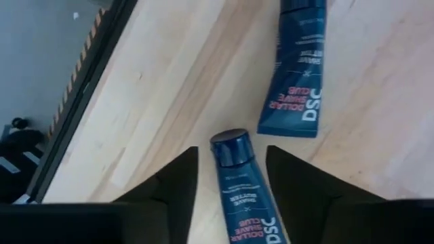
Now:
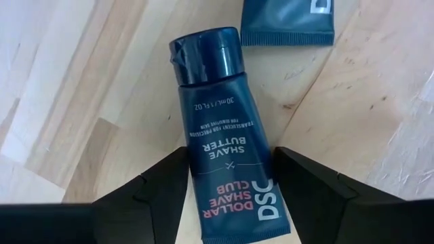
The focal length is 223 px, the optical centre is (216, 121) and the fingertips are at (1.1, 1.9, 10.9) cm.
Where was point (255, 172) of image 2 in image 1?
[263, 213]
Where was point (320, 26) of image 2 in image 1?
[308, 127]
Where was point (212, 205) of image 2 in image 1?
[237, 233]
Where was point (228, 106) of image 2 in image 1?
[244, 177]
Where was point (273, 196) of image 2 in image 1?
[276, 228]
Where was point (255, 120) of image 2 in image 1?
[263, 184]
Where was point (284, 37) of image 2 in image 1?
[285, 131]
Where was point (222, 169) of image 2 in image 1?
[242, 211]
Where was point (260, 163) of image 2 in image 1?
[267, 208]
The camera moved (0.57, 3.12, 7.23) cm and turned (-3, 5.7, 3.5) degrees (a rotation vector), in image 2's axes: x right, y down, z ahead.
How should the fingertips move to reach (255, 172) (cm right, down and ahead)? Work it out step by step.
In image 1: (263, 213)
Lens distortion: small, but there's too little parallax to triangulate reliably
Estimated depth ≈ 9.0 cm
Right of the camera = (x − centre x) × depth / focal length = (255 − 216) × 9.0 / 223 = 1.6 cm
Down from the camera = (y − centre y) × depth / focal length = (172 − 121) × 9.0 / 223 = 2.1 cm
From the fingertips = (right, down, depth) − fingertips = (1.6, 2.1, 9.0) − (1.1, 1.9, 10.9) = (0.5, 0.2, -1.9) cm
Between the fingers? yes
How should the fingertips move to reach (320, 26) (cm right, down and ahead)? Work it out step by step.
In image 1: (308, 127)
Lens distortion: small
Without the rotation = (308, 127) rotated by (3, -5.7, -3.5) degrees = (283, 111)
Parallax in y = 111 − 26 = 85 px
Pixels from centre = 111 − 121 = -10 px
Depth = (focal length × move down − pixels from centre × move ahead) / parallax = (223 × 3.12 − (-10) × 7.23) / 85 = (695.76 − (-72.3)) / 85 = 768.06 / 85 = 9.0 cm
Right of the camera = (x − centre x) × depth / focal length = (320 − 216) × 9.0 / 223 = 4.2 cm
Down from the camera = (y − centre y) × depth / focal length = (26 − 121) × 9.0 / 223 = -3.8 cm
From the fingertips = (right, down, depth) − fingertips = (4.2, -3.8, 9.0) − (1.1, 1.9, 10.9) = (3.1, -5.7, -1.9) cm
Between the fingers? no
